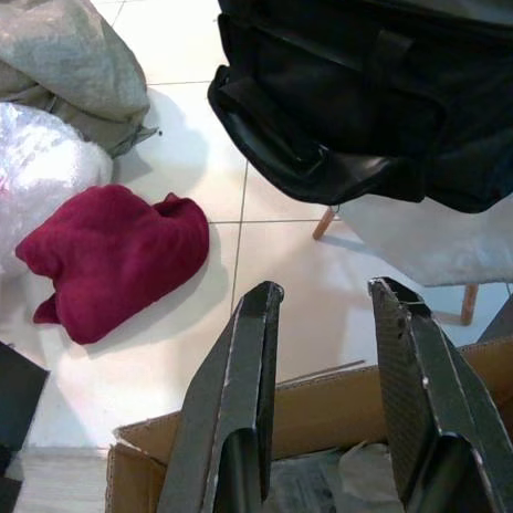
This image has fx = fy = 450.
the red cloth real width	13 in
